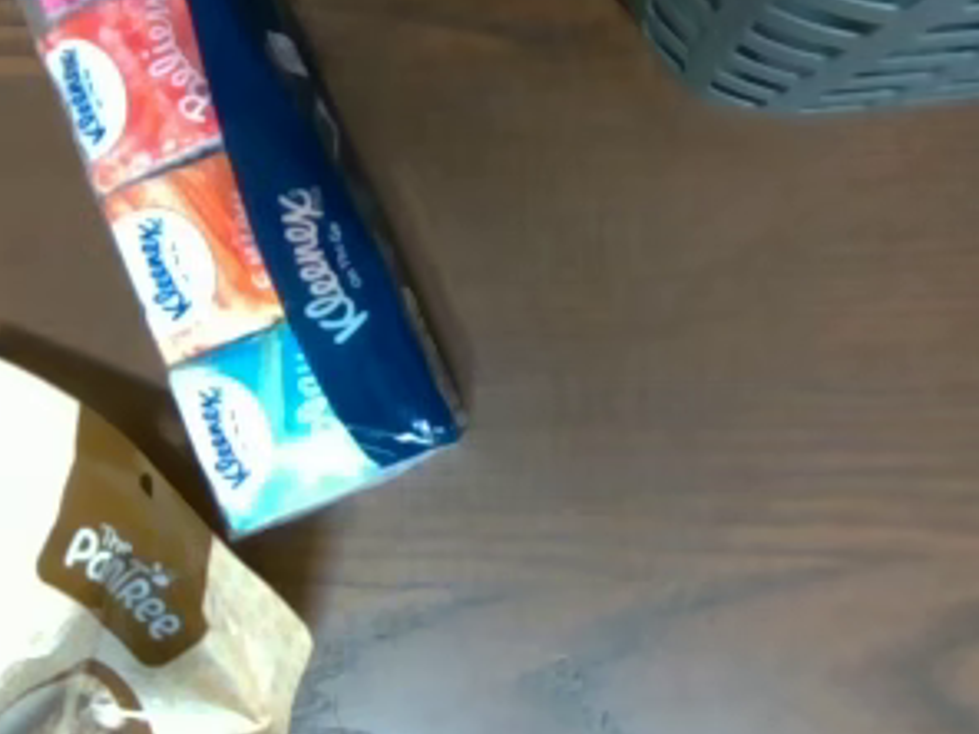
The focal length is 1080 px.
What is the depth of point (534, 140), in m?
0.37
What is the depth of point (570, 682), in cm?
35.4
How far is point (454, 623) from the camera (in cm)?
35.8
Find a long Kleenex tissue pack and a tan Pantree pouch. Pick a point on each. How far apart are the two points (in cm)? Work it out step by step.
Long Kleenex tissue pack: at (246, 229), depth ~ 30.6 cm
Tan Pantree pouch: at (90, 646), depth ~ 33.2 cm
Gap across the image ~ 13.7 cm
Depth gap = 33.2 - 30.6 = 2.6 cm
Total distance = sqrt(gap across the image**2 + depth gap**2) = sqrt(13.7**2 + 2.6**2) = 13.9 cm
